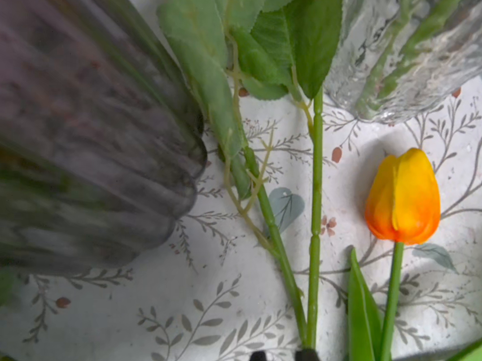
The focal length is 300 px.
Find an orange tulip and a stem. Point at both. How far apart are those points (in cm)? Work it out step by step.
Orange tulip: at (403, 202), depth: about 13.9 cm
Stem: at (397, 245), depth: about 14.8 cm
Gap across the image: about 2.0 cm
Depth gap = 14.8 - 13.9 = 0.9 cm
Straight-line distance = sqrt(gap across the image^2 + depth gap^2) = sqrt(2.0^2 + 0.9^2) = 2.2 cm
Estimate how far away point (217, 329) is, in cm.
14.9
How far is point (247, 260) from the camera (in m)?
0.155
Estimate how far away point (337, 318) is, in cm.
15.5
